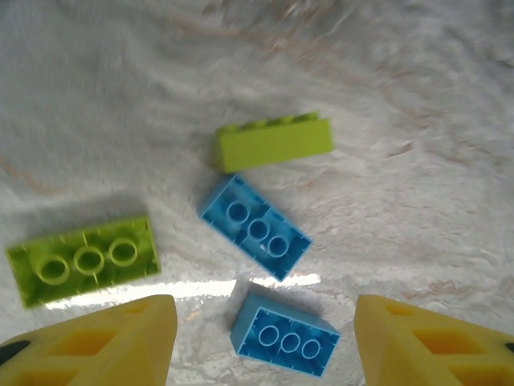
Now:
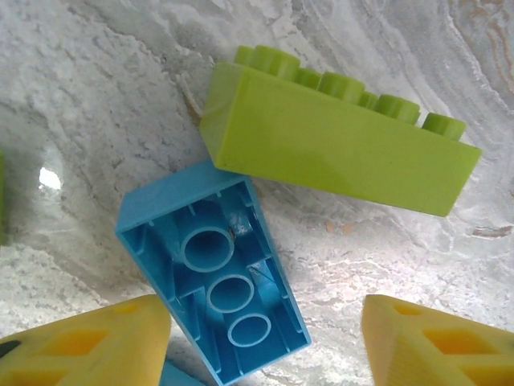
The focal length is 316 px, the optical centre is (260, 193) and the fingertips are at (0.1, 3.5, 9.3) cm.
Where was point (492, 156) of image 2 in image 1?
[367, 113]
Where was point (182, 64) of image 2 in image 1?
[197, 147]
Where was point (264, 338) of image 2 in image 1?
[287, 250]
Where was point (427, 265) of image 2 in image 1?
[373, 186]
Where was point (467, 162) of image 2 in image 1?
[325, 126]
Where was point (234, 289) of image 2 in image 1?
[260, 229]
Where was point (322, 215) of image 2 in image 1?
[292, 184]
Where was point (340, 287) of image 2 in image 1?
[328, 219]
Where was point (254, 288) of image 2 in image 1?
[270, 226]
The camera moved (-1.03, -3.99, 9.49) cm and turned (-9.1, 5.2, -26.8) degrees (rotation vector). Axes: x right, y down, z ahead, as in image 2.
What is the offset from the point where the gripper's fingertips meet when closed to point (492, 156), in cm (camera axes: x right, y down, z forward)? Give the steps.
In image 1: (367, 113)
Lens distortion: small
With the camera's turn undone = (367, 113) rotated by (9.1, -5.2, 26.8) degrees = (376, 114)
Parallax in x = 376 − 492 = -116 px
Pixels from centre = 376 − 260 = 116 px
Depth = (focal length × move right − pixels from centre × move ahead) / parallax = (316 × (-1.03) − 116 × 9.49) / (-116) = (-325.48 − 1100.84) / (-116) = -1426.32 / (-116) = 12.3 cm
Right of the camera ≈ 9.2 cm
Down from the camera ≈ -1.5 cm
From the fingertips = (right, down, depth) − fingertips = (9.2, -1.5, 12.3) − (0.1, 3.5, 9.3) = (9.1, -5.0, 3.0) cm
Would closing now pinch that exact spot? no
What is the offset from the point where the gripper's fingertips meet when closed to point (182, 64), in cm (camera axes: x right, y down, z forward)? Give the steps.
In image 1: (197, 147)
Lens distortion: small
With the camera's turn undone = (197, 147) rotated by (9.1, -5.2, 26.8) degrees = (206, 62)
Parallax in x = 206 − 182 = 24 px
Pixels from centre = 206 − 260 = -54 px
Depth = (focal length × move right − pixels from centre × move ahead) / parallax = (316 × (-1.03) − (-54) × 9.49) / 24 = (-325.48 − (-512.46)) / 24 = 186.98 / 24 = 7.8 cm
Right of the camera = (x − centre x) × depth / focal length = (182 − 260) × 7.8 / 316 = -1.9 cm
Down from the camera = (y − centre y) × depth / focal length = (64 − 193) × 7.8 / 316 = -3.2 cm
From the fingertips = (right, down, depth) − fingertips = (-1.9, -3.2, 7.8) − (0.1, 3.5, 9.3) = (-2.0, -6.7, -1.5) cm
Would closing now pinch that exact spot? no
